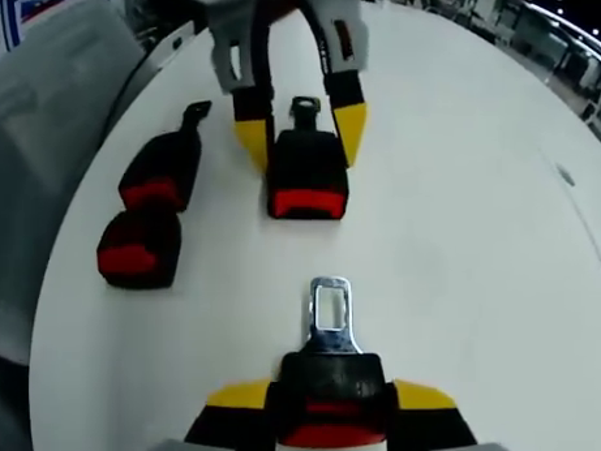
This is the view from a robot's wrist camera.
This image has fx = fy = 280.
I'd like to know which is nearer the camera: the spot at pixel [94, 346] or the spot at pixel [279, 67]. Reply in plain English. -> The spot at pixel [94, 346] is closer.
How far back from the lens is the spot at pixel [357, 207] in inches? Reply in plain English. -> The spot at pixel [357, 207] sits about 7.7 inches away.
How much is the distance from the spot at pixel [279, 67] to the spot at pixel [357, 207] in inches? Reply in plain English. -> My estimate is 10.5 inches.
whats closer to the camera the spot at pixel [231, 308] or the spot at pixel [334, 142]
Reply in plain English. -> Looks like the spot at pixel [231, 308].
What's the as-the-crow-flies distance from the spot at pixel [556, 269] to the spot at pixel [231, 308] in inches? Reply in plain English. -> That's roughly 11.1 inches.
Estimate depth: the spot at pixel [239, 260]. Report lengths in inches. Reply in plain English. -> The spot at pixel [239, 260] sits about 6.6 inches away.
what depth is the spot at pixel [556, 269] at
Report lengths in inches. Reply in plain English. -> 6.9 inches.
